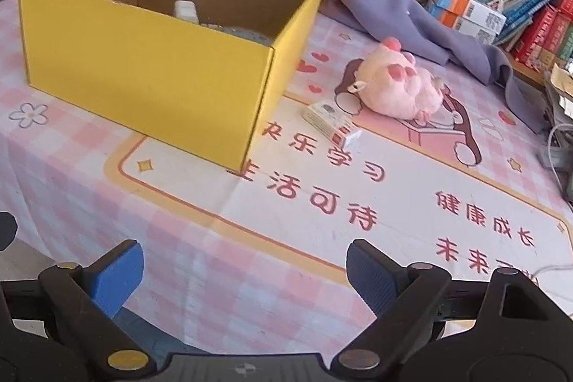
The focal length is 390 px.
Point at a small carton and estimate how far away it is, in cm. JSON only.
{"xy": [331, 121], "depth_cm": 38.7}
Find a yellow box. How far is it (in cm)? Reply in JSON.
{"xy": [149, 65], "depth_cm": 28.8}
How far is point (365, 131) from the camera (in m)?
0.41
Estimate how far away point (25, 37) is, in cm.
31.7
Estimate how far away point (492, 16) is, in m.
0.61
